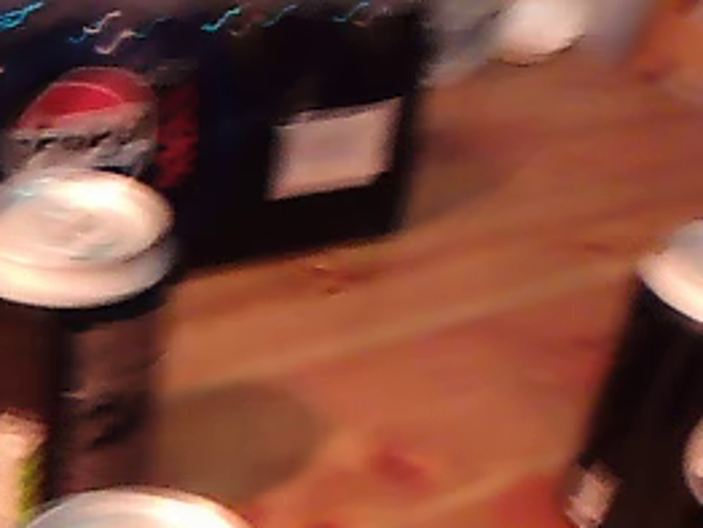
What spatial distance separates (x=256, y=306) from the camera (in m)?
0.55

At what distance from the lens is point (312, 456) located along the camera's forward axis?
0.46 m

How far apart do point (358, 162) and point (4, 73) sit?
0.19m

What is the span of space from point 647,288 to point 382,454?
0.407 feet

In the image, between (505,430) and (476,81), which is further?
(476,81)

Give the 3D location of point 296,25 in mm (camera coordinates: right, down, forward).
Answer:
(-24, -103, 537)

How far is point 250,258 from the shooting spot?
22.71 inches

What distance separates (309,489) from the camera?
441 millimetres

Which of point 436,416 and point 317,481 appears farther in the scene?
point 436,416

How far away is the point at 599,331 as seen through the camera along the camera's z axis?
0.58 m

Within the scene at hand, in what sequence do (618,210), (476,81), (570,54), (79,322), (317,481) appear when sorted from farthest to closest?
(570,54) > (476,81) > (618,210) > (317,481) > (79,322)

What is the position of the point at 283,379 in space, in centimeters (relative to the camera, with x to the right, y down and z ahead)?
(-2.8, 4.8, 50.1)

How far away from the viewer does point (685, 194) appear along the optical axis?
29.41 inches

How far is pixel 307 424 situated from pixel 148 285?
148mm

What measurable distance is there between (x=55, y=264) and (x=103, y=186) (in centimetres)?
4.8

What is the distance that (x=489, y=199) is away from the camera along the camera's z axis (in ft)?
2.26

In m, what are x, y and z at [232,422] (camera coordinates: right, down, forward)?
(-0.046, 0.062, 0.469)

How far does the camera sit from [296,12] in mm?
536

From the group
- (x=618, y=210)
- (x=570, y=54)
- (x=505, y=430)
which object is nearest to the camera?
(x=505, y=430)

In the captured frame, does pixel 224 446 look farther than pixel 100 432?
Yes

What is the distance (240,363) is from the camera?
0.51 metres

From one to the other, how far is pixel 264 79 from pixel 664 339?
0.727ft

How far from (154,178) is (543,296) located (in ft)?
0.67
